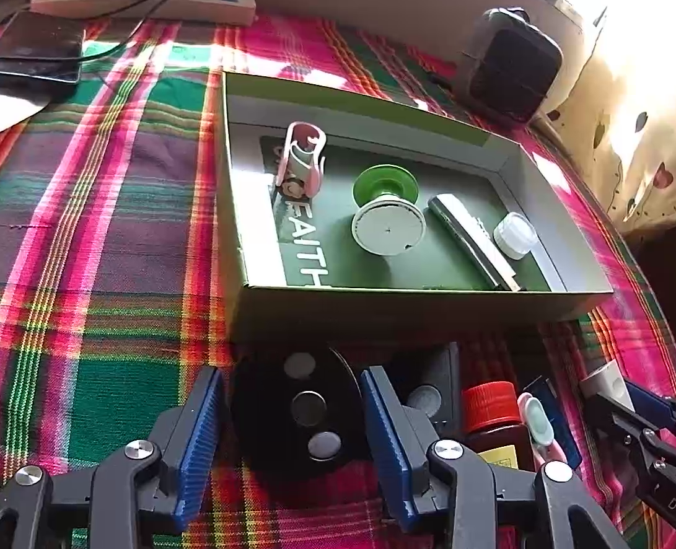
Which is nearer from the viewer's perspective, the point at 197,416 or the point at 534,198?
the point at 197,416

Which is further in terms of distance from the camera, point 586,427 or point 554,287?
point 554,287

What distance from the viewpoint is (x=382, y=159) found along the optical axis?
246mm

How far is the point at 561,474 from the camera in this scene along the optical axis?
0.067m

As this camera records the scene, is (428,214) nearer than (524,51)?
Yes

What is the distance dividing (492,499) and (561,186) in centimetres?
42.8

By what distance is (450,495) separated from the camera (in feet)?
0.223

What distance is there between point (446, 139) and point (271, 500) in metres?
0.256

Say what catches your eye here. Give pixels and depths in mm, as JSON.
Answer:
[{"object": "phone", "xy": [41, 36], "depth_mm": 185}, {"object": "power strip", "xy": [140, 2], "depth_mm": 277}, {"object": "green spool", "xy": [388, 219], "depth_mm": 169}, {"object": "black disc", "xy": [295, 414], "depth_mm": 108}, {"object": "green box", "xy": [413, 310], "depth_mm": 142}]

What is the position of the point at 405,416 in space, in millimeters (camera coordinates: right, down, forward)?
(18, 36, 93)

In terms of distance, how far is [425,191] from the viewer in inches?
9.52

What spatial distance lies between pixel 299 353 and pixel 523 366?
0.136 metres

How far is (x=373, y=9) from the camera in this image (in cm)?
45.7

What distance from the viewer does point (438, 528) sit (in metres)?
0.065

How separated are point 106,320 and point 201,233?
0.057m

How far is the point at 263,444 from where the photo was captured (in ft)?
0.350

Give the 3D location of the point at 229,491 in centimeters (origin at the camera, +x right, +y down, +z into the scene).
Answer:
(-3.3, 6.9, 10.4)

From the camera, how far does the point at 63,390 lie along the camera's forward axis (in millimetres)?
99
